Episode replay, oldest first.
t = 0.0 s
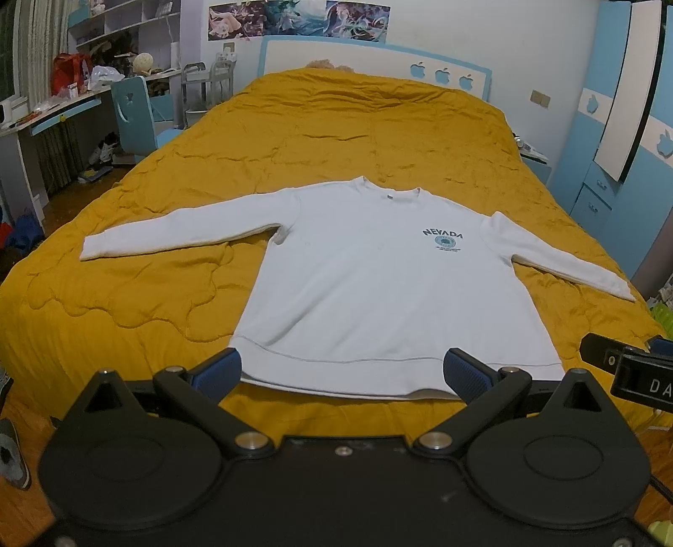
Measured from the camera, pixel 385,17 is 1426 millimeters away.
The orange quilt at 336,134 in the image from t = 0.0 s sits 1114 millimeters from the camera.
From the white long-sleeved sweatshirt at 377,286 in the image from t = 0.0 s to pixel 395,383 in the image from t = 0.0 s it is 183 millimeters.
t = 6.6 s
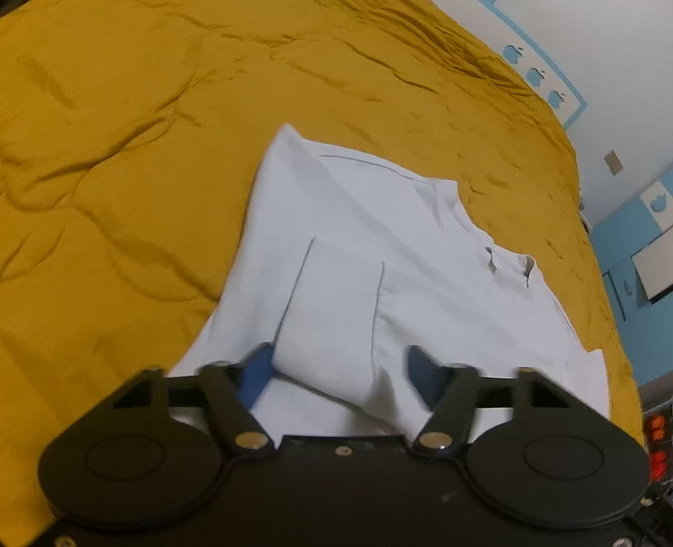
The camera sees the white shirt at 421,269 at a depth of 232 millimeters.
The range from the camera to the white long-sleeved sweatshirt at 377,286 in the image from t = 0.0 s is 498 millimeters.
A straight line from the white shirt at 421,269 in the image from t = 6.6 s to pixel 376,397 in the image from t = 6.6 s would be 110 millimeters long.
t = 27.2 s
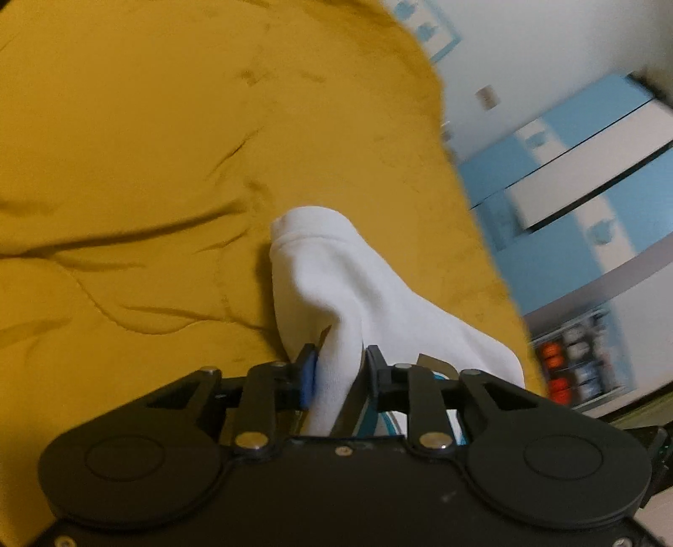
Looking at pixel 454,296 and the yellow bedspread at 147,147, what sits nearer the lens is the yellow bedspread at 147,147.
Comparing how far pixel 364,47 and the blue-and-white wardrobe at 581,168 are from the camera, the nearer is pixel 364,47.
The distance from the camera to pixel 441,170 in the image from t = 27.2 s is 732 millimeters.
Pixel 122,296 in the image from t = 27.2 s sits 115 millimeters from the camera.
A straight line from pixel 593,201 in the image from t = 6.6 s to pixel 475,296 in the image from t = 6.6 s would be 2012 millimeters long.
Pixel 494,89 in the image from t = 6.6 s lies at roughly 963 millimeters from the camera.
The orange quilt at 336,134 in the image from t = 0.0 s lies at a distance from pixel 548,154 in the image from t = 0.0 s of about 1841 millimeters.
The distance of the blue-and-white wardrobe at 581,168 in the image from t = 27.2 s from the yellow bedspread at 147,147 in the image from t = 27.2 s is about 1860 millimeters.
